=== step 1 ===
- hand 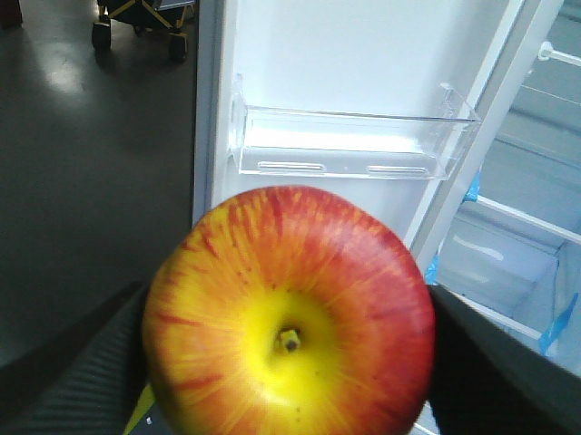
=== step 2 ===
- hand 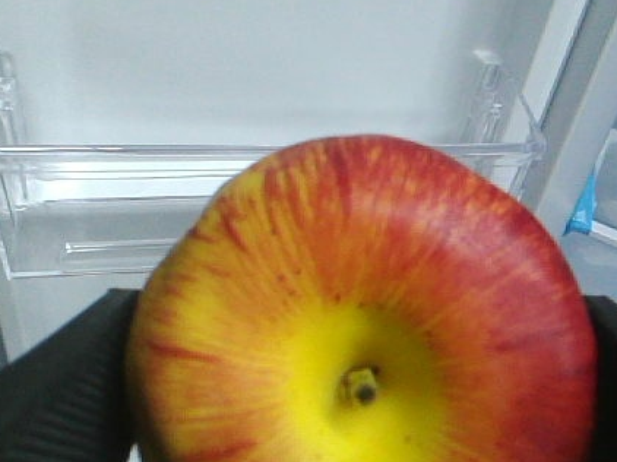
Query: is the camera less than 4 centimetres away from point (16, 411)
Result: No.
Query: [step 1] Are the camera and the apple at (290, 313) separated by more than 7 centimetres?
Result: Yes.
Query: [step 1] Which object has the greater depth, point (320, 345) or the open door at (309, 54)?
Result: The open door at (309, 54).
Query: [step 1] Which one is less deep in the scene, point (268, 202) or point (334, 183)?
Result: Point (268, 202).
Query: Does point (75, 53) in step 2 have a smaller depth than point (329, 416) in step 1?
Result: No.
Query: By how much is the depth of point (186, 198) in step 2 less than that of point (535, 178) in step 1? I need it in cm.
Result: 70 centimetres.
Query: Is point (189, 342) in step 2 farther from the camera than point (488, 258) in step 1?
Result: No.
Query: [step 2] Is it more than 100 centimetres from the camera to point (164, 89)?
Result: No.
